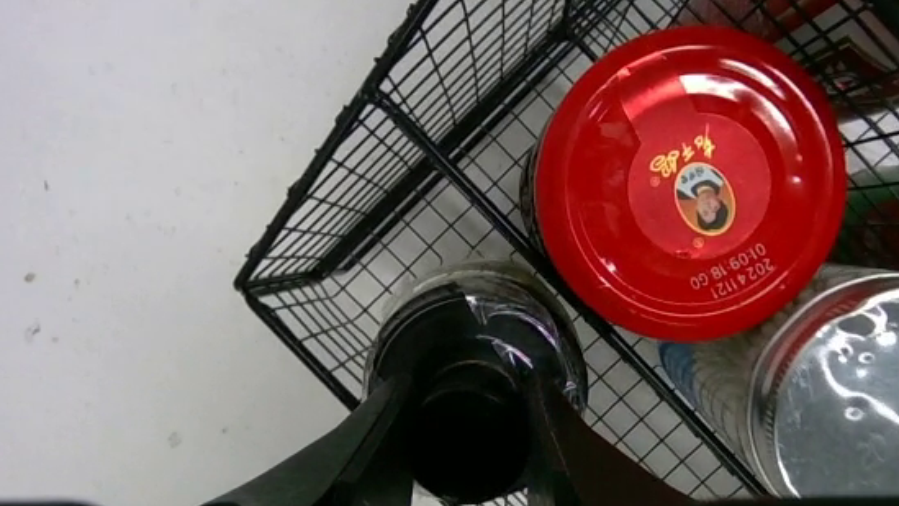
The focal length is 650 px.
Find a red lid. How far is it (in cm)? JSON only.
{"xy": [690, 176], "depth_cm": 13.2}
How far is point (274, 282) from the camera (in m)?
0.230
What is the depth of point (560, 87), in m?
0.297
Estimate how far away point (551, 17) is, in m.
0.272
